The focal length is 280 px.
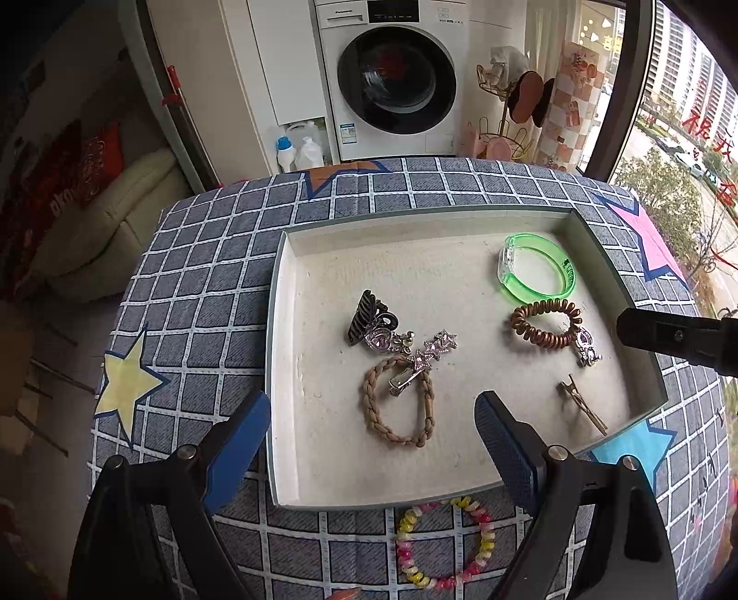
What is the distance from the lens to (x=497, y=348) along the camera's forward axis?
193 mm

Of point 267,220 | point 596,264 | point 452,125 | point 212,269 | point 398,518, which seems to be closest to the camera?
point 398,518

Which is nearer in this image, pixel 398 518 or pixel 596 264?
pixel 398 518

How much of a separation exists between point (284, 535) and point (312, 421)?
8.6 cm

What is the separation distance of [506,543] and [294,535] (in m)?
0.139

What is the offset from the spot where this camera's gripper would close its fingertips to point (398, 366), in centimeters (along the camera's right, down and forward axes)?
(1.8, 0.0, 6.3)

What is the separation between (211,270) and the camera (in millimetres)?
262

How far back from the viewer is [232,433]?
78 millimetres

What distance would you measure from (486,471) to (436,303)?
0.420 ft

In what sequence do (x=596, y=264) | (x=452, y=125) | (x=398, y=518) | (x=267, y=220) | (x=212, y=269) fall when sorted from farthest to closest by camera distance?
(x=452, y=125) → (x=267, y=220) → (x=212, y=269) → (x=596, y=264) → (x=398, y=518)

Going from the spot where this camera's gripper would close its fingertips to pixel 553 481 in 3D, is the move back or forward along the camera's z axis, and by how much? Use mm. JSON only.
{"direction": "back", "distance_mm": 75}

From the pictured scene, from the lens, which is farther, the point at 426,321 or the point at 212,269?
the point at 212,269

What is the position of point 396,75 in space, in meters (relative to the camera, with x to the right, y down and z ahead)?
(0.093, -0.920, 0.805)

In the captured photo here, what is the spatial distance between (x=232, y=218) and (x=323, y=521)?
1.072 feet

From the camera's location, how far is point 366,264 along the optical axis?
9.51 inches

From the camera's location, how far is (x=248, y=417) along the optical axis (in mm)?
89

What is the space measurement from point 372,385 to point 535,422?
0.385ft

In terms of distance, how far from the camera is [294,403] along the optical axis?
0.612ft

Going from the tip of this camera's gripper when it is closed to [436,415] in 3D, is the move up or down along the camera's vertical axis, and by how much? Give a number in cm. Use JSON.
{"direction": "down", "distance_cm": 3.0}

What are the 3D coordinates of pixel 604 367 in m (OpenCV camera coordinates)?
(0.191, 0.043, 0.174)

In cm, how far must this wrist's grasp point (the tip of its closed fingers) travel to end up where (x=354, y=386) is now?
6.2

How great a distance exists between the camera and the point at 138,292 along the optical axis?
257mm

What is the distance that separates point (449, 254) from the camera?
24.0cm

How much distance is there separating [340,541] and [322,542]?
12mm

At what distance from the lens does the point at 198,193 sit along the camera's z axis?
101.4cm

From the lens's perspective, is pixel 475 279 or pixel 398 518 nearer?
pixel 398 518

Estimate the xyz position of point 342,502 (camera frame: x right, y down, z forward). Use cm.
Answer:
(-1.9, 11.8, 15.1)
